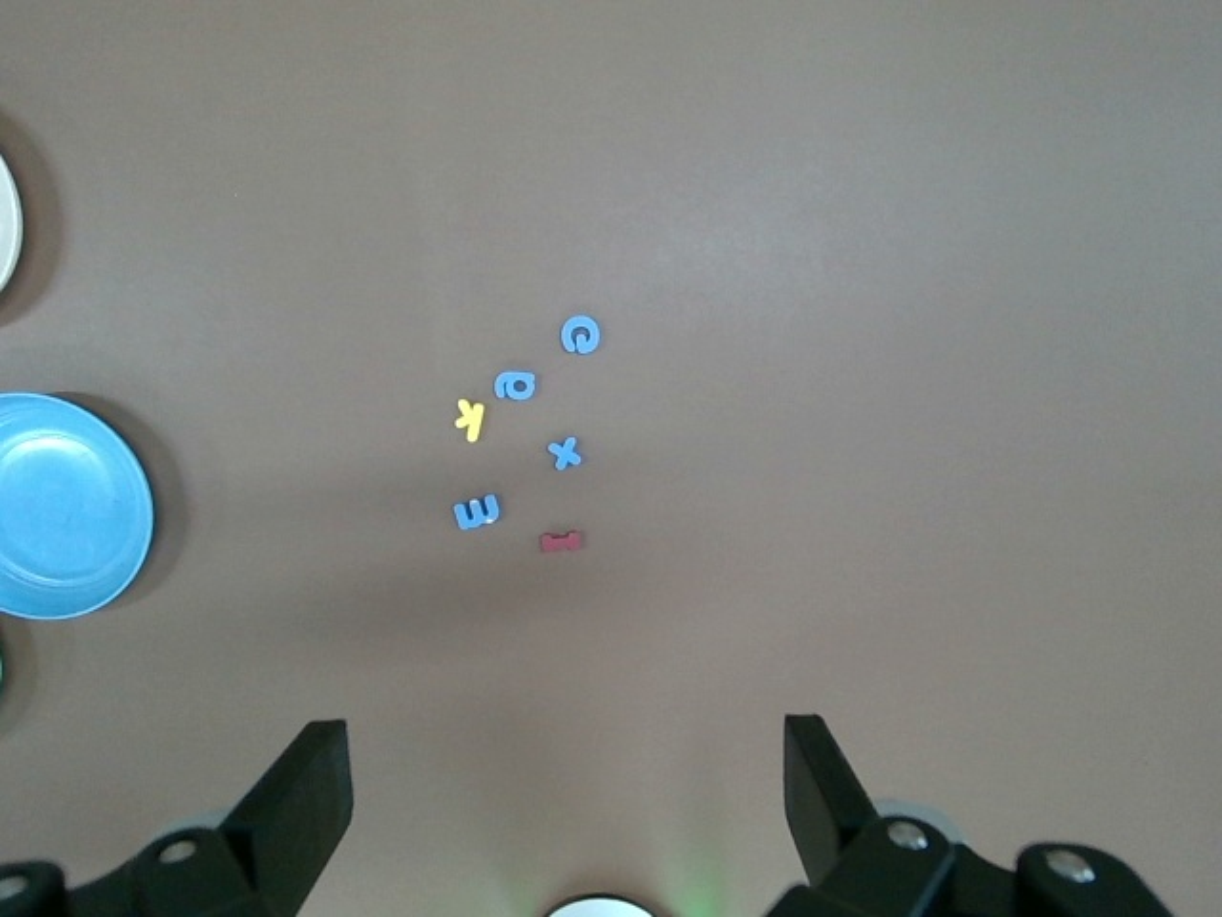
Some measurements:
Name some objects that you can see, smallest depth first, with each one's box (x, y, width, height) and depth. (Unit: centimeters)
blue letter: [559, 315, 42, 40], 62.2 cm
blue letter: [495, 371, 40, 30], 62.8 cm
yellow letter: [454, 399, 31, 44], 63.0 cm
blue letter: [548, 436, 34, 34], 63.6 cm
blue plate: [0, 394, 153, 225], 64.0 cm
blue letter: [453, 495, 47, 36], 64.5 cm

